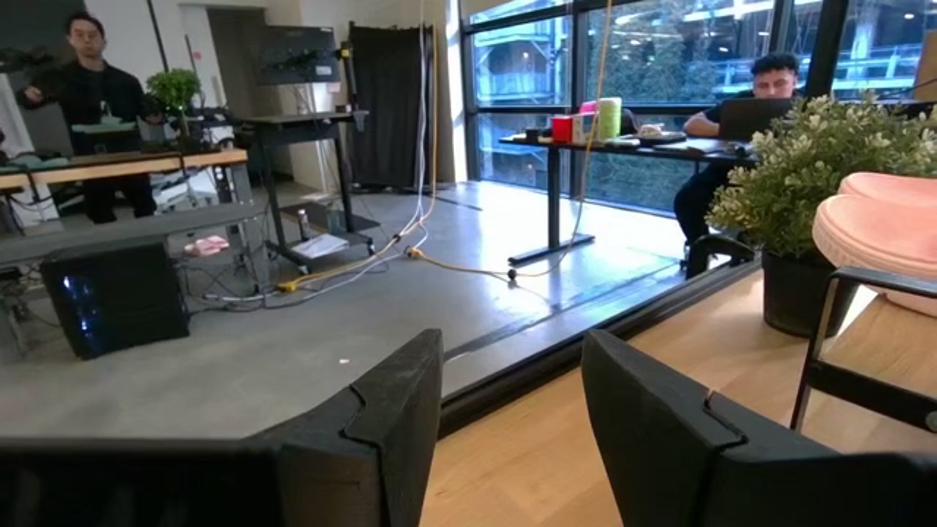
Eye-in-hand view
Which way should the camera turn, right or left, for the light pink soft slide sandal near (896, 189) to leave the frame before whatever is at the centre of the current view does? left
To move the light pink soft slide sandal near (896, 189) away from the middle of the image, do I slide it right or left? right
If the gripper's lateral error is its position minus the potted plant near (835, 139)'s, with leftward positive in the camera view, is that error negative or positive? positive
